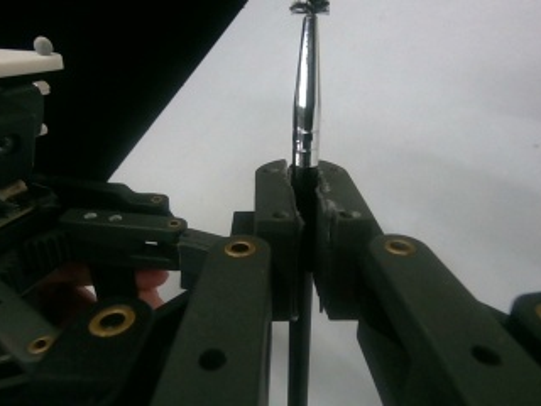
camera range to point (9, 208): 13.8 centimetres
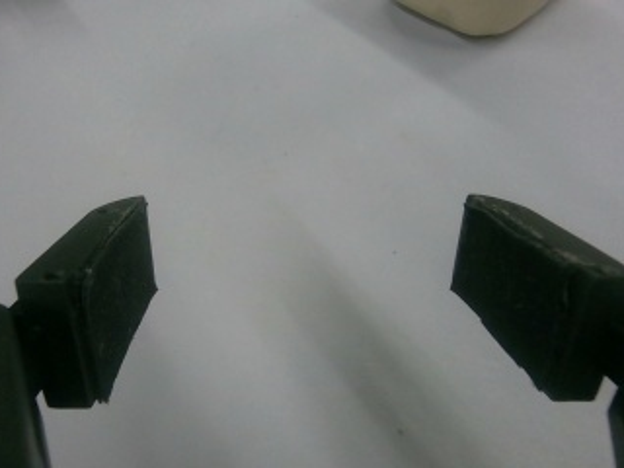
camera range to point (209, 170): 19.5 centimetres
